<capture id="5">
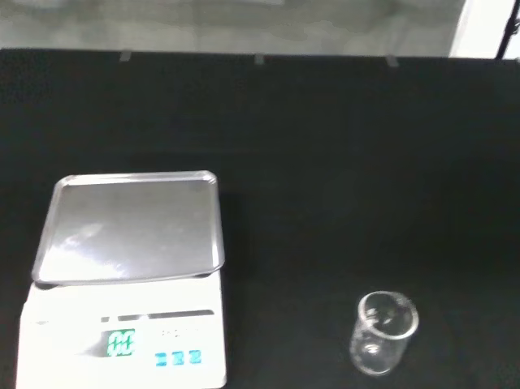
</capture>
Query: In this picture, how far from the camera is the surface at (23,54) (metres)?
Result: ~0.94 m
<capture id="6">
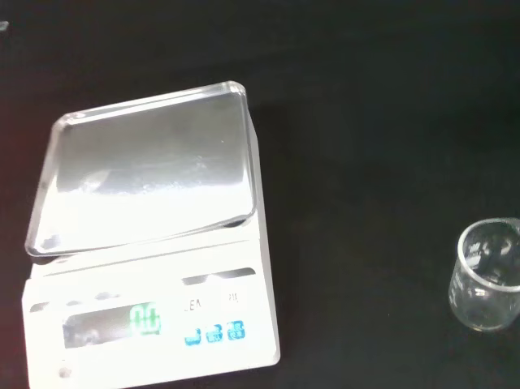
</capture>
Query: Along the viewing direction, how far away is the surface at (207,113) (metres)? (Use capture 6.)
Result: ~0.44 m
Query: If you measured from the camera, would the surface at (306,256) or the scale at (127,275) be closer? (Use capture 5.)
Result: The scale at (127,275)
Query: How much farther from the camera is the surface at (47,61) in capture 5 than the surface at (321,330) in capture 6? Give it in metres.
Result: 0.54 m
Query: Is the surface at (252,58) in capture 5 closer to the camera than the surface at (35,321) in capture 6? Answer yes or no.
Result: No
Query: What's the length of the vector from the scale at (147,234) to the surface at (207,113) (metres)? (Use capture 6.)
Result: ~0.13 m
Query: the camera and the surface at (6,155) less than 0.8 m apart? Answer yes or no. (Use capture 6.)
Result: Yes
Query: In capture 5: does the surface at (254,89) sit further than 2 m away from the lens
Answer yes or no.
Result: No
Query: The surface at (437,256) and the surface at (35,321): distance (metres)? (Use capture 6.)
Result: ~0.32 m
